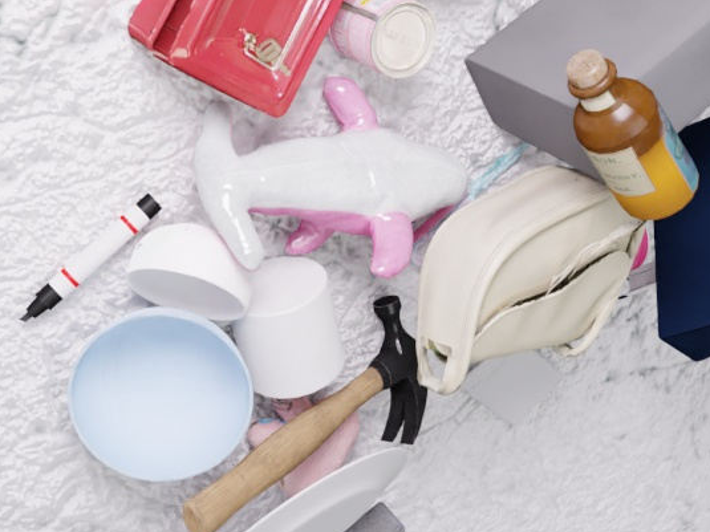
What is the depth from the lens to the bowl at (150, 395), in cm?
102.7
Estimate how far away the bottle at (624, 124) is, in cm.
95.7
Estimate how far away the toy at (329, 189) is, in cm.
105.1
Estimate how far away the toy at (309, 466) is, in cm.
115.9
